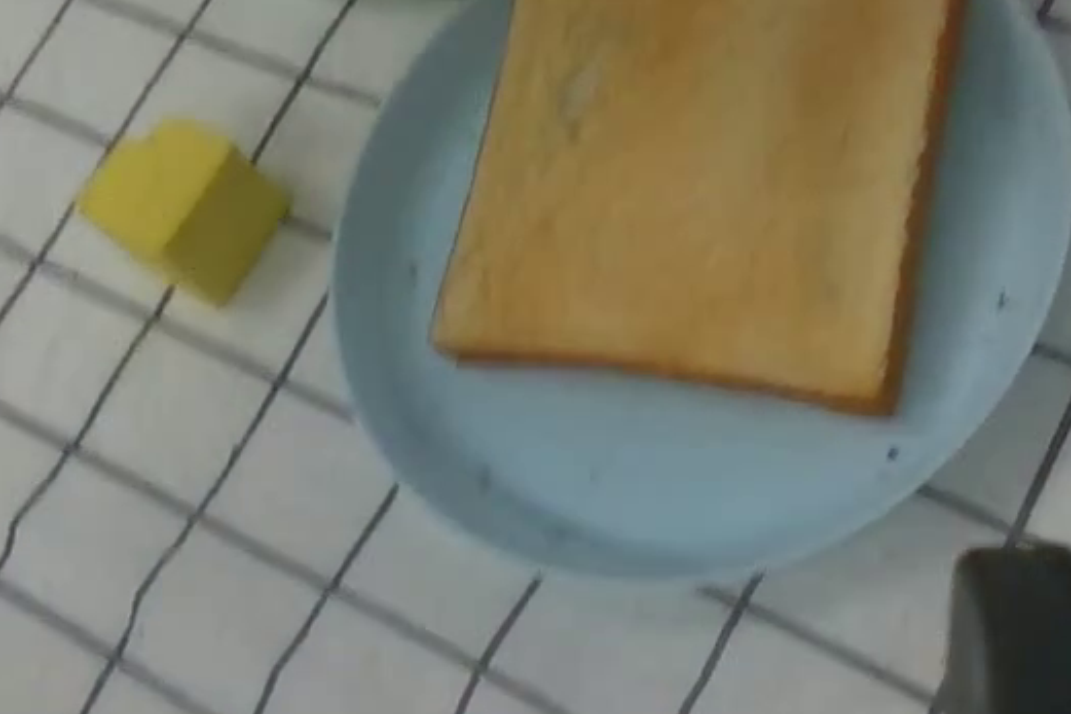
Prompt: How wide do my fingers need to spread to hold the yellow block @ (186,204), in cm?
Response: 4.9 cm

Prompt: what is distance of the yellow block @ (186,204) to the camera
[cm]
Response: 49.5 cm

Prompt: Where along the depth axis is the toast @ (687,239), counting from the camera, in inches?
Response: 17.6 in

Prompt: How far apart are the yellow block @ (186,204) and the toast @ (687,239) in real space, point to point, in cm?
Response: 13.8 cm

